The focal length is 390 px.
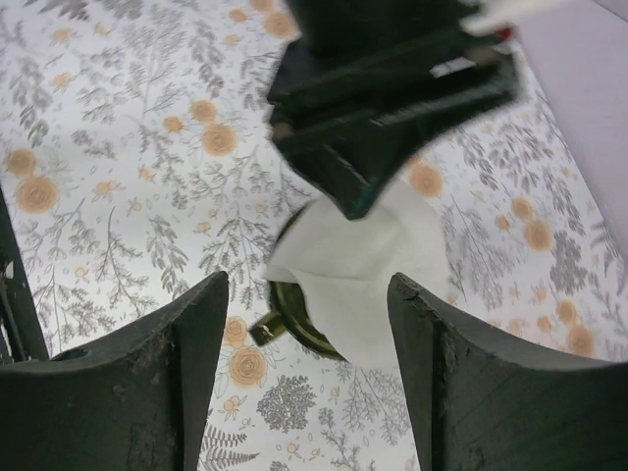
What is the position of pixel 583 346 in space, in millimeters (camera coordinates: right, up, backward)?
(352, -143, -494)

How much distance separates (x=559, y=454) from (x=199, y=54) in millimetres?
520

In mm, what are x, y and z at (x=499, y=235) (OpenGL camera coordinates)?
(246, 1, -502)

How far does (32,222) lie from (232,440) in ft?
1.016

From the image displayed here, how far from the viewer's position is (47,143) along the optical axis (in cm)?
41.8

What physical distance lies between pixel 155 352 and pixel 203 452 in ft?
1.228

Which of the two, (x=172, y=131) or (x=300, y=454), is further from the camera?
(x=172, y=131)

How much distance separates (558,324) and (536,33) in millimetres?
410

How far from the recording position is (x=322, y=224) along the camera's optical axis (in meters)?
0.226

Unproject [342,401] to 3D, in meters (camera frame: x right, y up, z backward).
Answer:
(0.034, -0.183, -0.425)

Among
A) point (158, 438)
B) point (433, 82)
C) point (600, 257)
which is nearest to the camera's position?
point (158, 438)

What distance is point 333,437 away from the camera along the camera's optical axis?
1.365 ft

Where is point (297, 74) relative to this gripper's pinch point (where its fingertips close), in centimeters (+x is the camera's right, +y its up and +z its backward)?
(-0.4, 8.2, -0.3)

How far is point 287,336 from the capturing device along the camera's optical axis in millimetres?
427

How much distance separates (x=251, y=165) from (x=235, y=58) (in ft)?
0.468

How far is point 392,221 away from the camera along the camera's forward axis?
24.8 cm

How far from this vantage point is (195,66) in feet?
1.535

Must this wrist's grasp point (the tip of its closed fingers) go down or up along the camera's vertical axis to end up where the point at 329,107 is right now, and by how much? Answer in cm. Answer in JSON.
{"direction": "up", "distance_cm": 7.0}

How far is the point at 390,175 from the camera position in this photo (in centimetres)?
19.2

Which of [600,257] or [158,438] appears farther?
[600,257]

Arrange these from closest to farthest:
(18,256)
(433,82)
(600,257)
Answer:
(433,82) → (18,256) → (600,257)

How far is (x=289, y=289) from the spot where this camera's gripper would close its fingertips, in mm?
80

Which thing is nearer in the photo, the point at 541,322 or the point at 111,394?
the point at 111,394

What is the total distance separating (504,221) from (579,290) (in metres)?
0.138

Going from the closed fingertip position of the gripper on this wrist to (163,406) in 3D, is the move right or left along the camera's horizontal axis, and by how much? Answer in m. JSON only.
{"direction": "left", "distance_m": 0.031}

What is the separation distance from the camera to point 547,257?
1.670 ft

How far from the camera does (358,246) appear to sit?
0.814ft
